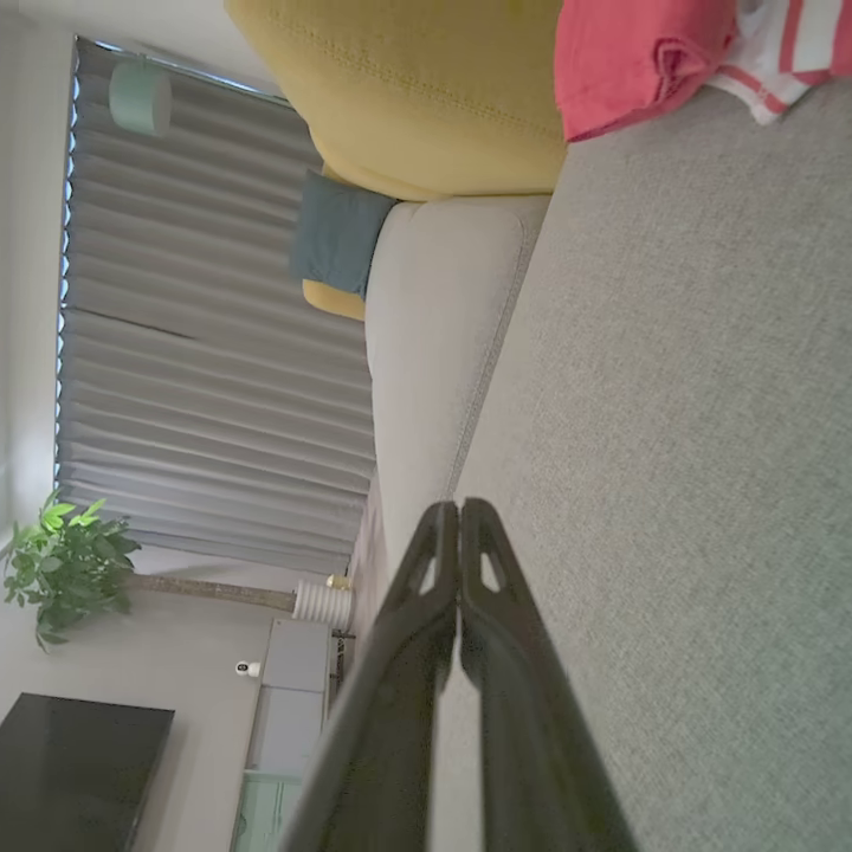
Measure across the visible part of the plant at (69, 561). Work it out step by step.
True size ≈ 70.3 cm
Edge pixels: (7, 592), (126, 535)
Size in the image = √((126 - 7)² + (592 - 535)²) = 132 px
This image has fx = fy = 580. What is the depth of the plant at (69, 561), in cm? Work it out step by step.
Depth = focal length × true size / size in the image = 580 × 70.3 / 132 = 308.9 cm
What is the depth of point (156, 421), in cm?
383.8
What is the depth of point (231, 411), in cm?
387.4
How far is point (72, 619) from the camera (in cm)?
328.5
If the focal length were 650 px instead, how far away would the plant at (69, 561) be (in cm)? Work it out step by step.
Depth = focal length × true size / size in the image = 650 × 70.3 / 132 = 346.2 cm
